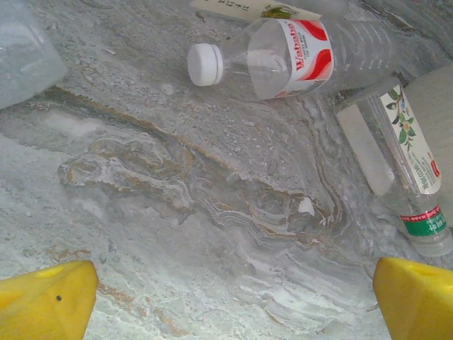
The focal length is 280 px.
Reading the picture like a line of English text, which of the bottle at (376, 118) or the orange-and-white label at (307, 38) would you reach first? The orange-and-white label
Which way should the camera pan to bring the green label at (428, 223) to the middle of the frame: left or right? Right
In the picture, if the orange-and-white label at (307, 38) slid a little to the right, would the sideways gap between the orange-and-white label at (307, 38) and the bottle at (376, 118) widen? No
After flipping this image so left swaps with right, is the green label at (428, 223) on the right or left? Left
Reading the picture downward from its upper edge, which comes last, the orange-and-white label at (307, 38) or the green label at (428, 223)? The green label
